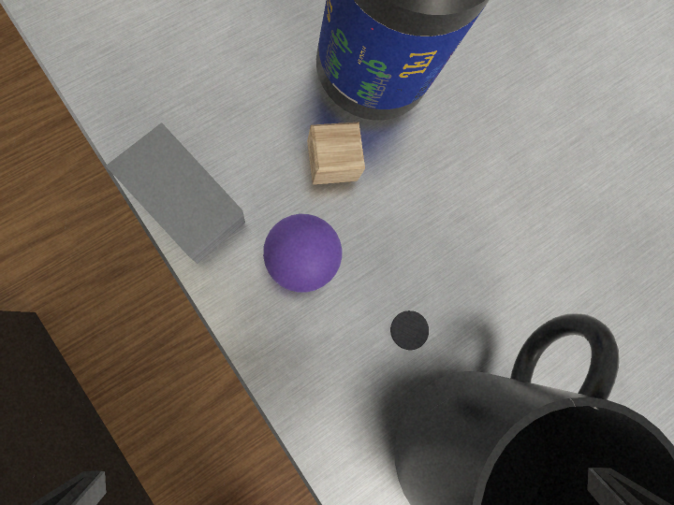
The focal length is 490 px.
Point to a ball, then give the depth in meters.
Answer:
[302,252], 0.230 meters

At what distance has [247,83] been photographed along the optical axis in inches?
10.99

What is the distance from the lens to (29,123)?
105.2 cm

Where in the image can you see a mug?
(545, 453)

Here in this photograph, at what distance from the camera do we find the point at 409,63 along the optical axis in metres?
0.224

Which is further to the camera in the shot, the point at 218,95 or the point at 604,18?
the point at 604,18

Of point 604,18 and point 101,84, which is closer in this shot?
point 101,84

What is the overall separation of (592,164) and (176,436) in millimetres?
954

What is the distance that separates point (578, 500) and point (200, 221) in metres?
0.224

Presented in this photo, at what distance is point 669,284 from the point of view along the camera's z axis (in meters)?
0.298

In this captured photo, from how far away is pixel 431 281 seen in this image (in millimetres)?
278

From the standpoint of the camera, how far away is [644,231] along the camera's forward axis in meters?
0.301

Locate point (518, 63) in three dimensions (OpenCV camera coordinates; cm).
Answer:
(11.2, -11.8, 30.5)

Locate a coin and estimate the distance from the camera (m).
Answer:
(409,330), 0.270 m

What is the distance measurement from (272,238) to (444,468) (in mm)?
125

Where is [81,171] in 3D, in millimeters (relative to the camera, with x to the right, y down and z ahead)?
(-545, -173, 1053)

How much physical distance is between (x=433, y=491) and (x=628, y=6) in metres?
0.324

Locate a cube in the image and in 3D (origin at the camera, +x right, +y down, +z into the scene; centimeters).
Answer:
(335,152), at (-0.1, -5.1, 25.4)

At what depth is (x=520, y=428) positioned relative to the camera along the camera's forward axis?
171 millimetres

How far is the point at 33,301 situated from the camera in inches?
39.49

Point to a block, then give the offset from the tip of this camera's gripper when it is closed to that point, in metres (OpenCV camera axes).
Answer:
(178, 193), offset (-0.078, -0.074, 0.137)
